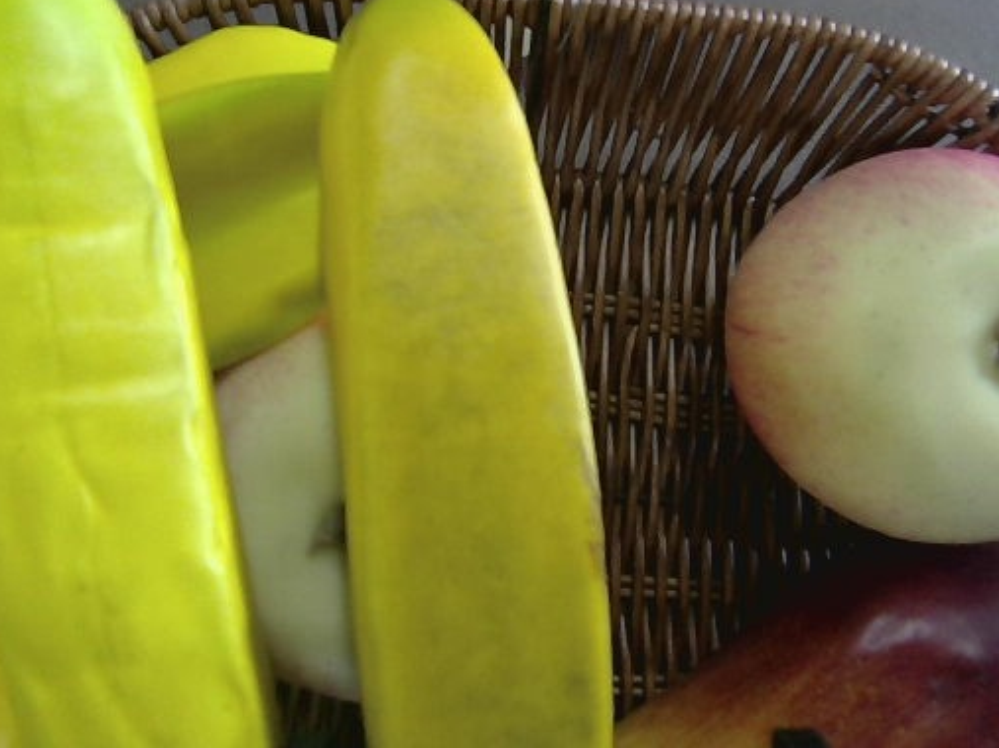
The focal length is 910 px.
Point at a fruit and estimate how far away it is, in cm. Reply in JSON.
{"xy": [911, 304], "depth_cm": 16.7}
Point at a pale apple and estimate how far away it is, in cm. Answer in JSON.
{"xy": [276, 394], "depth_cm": 16.0}
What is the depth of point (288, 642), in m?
0.152
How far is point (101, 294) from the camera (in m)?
0.127
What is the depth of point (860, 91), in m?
0.212
